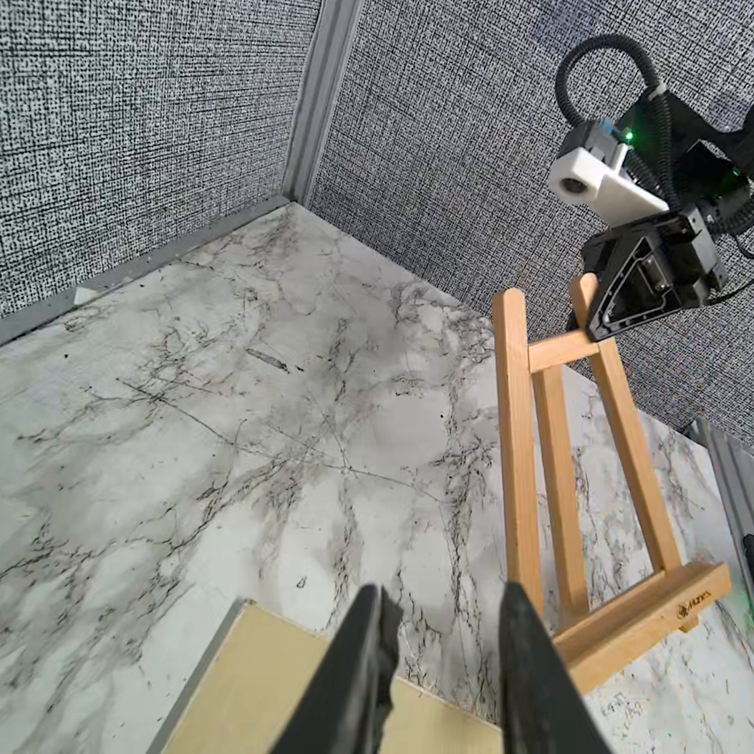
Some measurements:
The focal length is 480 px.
- hmm, the easel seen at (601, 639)... left of my hand or right?
- right
- how far in front of the tool tip is the easel, along the approach
Roughly is fine. Write numbers in words.
- twelve centimetres
